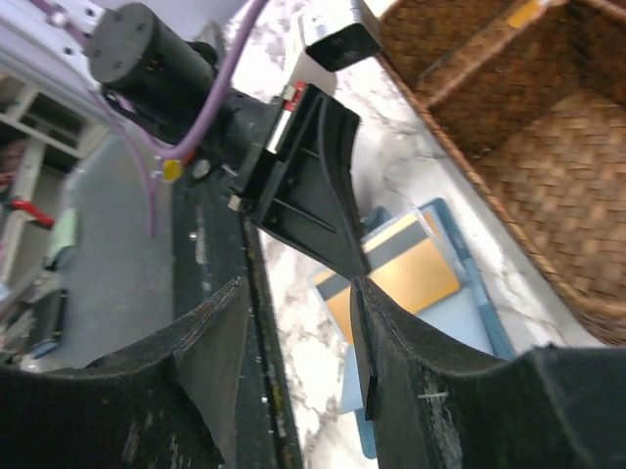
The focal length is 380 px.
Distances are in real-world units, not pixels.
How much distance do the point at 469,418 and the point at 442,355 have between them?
28 millimetres

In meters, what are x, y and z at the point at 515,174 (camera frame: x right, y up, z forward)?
(0.137, 0.043, 0.261)

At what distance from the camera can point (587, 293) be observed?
0.21 m

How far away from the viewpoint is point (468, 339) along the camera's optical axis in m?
0.22

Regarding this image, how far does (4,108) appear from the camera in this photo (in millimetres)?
2115

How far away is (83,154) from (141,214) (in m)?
2.21

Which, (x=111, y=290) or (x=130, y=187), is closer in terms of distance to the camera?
(x=111, y=290)

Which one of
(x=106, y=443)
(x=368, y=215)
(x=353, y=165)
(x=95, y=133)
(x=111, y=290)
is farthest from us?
(x=95, y=133)

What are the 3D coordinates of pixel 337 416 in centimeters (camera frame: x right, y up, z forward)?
(1.6, -13.2, 28.0)

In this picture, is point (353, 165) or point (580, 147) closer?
point (580, 147)

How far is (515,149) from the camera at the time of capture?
0.875 ft

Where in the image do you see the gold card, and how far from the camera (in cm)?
(406,269), 24.1 cm

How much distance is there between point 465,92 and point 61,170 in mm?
3033

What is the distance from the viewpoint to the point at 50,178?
8.192 ft

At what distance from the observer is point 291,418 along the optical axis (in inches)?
12.00

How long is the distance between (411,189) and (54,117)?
9.844ft

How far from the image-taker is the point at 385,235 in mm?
246

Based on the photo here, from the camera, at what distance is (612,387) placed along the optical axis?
0.102 ft
